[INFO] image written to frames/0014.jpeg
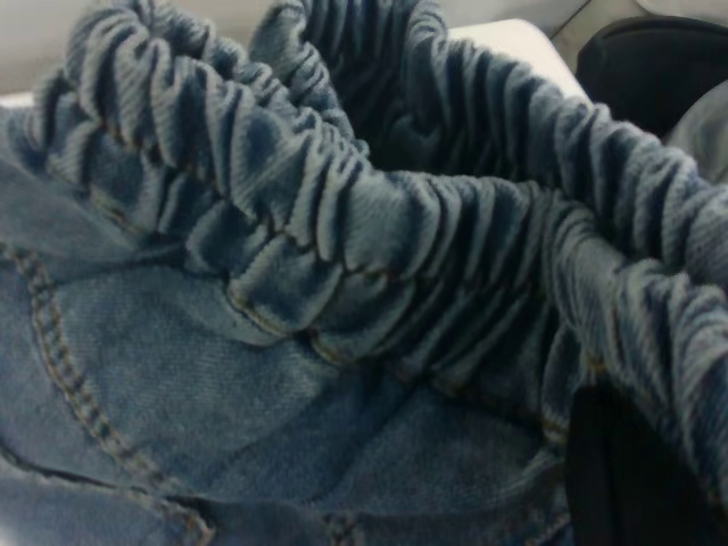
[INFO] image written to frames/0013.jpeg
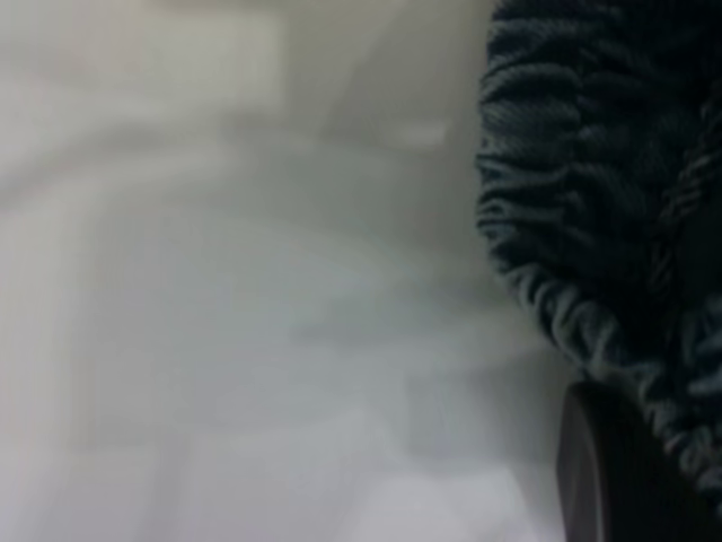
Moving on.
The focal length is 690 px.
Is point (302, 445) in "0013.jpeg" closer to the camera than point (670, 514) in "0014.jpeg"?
No
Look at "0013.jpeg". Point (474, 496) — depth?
149mm
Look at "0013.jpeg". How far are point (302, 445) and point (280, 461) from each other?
6mm
